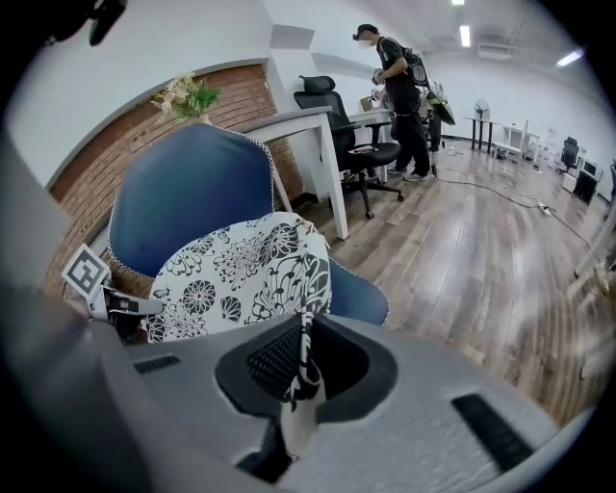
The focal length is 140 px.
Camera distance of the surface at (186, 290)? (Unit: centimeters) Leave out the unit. 22.2
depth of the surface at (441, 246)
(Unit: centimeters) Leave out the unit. 78.0
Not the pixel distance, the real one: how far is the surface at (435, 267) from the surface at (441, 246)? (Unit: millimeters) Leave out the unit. 204
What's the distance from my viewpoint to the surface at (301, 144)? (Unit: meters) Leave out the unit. 1.138
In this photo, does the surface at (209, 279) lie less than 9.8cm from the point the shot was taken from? No.
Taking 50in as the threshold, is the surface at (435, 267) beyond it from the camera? No.
